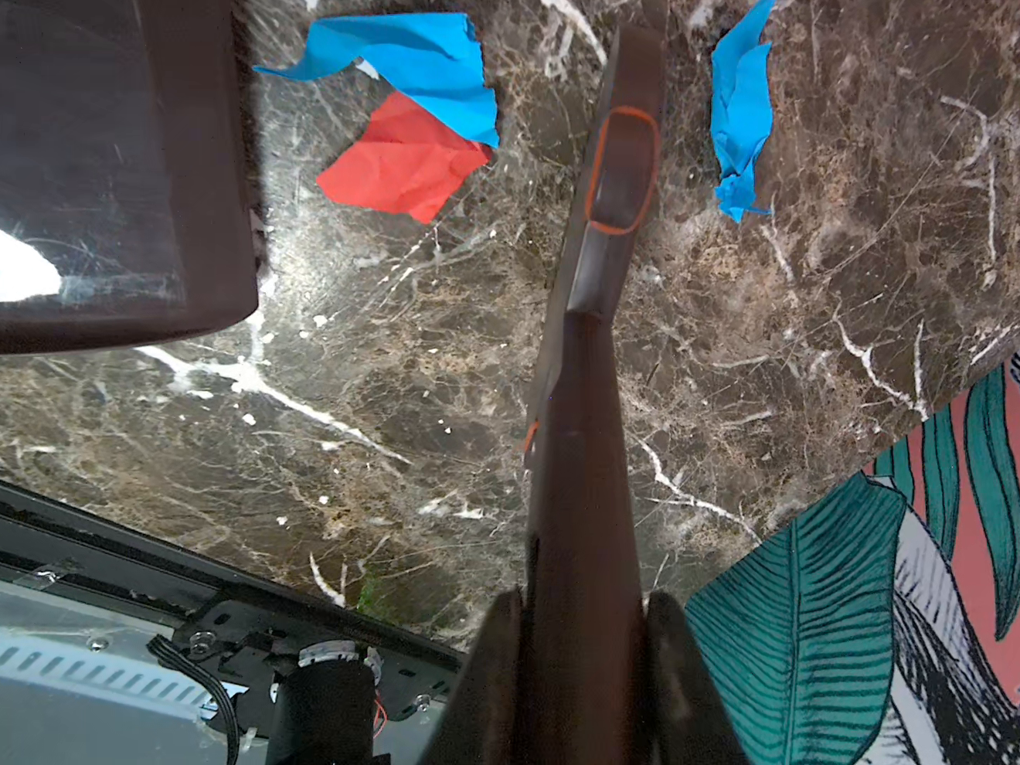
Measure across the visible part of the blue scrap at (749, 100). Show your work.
Actual size ≈ 2.9 cm
Edge pixels: (713, 97), (770, 102)
Size in pixels = sqrt((770 - 713)^2 + (102 - 97)^2) = 57 px
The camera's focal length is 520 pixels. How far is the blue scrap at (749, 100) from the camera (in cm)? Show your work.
Distance = focal length * actual size / size in pixels = 520 * 2.9 / 57 = 26.5 cm
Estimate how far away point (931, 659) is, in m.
0.420
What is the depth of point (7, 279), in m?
0.207
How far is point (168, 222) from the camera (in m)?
0.214
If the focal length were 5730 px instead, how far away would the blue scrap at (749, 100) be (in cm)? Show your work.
Distance = focal length * actual size / size in pixels = 5730 * 2.9 / 57 = 291.5 cm
